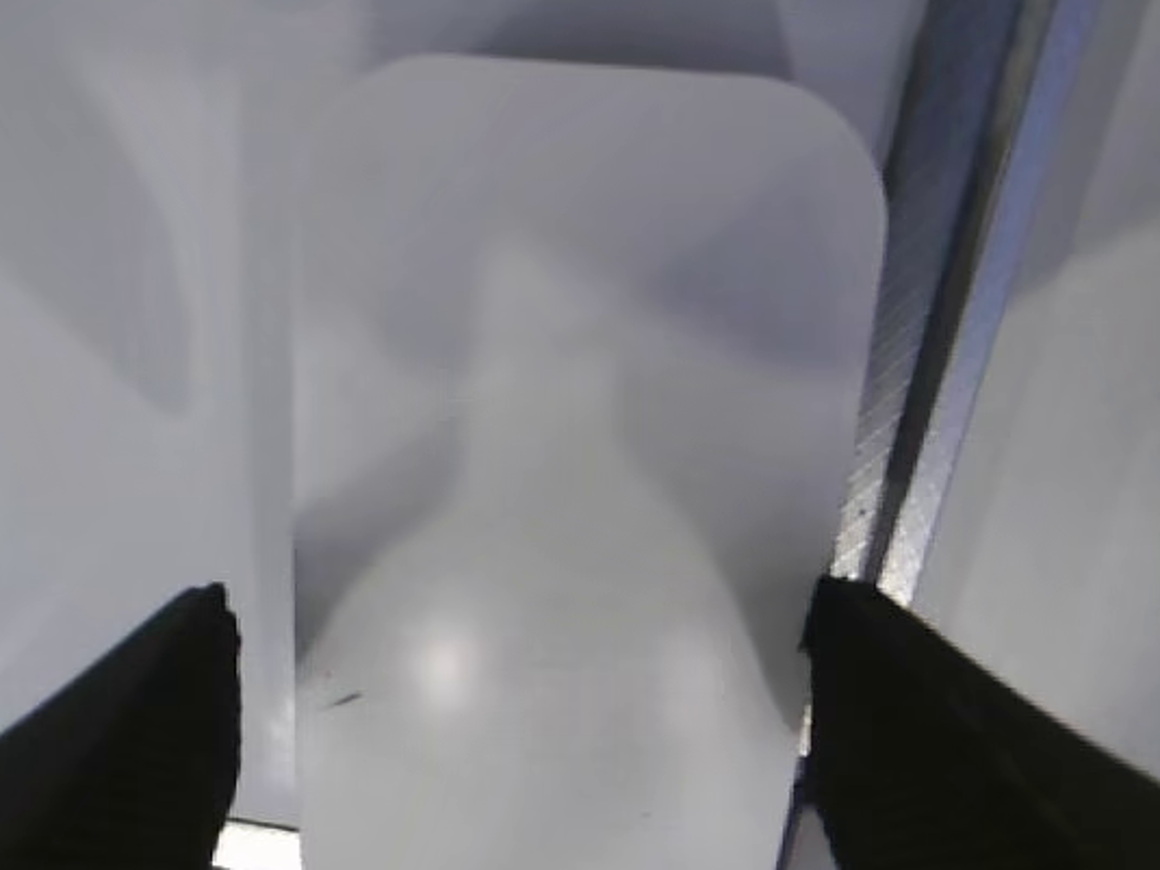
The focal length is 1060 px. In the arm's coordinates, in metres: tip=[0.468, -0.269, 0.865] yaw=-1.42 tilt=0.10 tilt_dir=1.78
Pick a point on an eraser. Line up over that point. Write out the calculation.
Eraser: pixel (580, 530)
Spot straight below the gripper: (525, 602)
Offset right in the picture ≈ 0.006 m
Offset up in the picture ≈ 0.009 m
Picture right, in the arm's axes = (cos(yaw), sin(yaw)) = (cos(-1.42), sin(-1.42)) = (0.150, -0.989)
Picture up, in the arm's axes = (-sin(yaw), cos(yaw)) = (0.989, 0.150)
Move = offset right × picture right + offset up × picture up = 0.006 × (0.150, -0.989) + 0.009 × (0.989, 0.150) = (0.010, -0.005) m
Goal = tip + move = (0.468, -0.269) + (0.010, -0.005) = (0.478, -0.274) m
Distance to move = √(0.010² + (-0.005)²) = 0.011 m
Lined up to begin with (within 0.02 m)? 0.011 < 0.02, so yes
